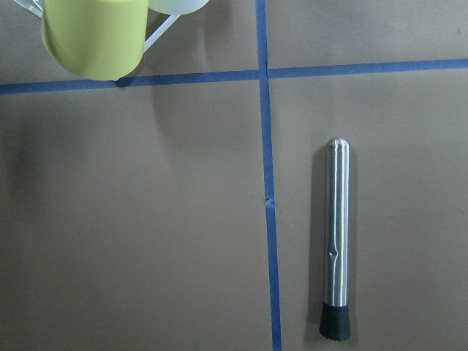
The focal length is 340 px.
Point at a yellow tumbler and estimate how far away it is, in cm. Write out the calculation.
Position in the image: (95, 36)
Edge pixels: (42, 40), (144, 40)
Apparent span = 144 - 42 = 102 px
Physical span ≈ 7.1 cm
Depth = focal length × physical span / apparent span = 340 × 7.1 / 102 = 23.7 cm
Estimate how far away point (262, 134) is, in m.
0.36
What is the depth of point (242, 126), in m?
0.36
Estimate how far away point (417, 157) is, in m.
0.36
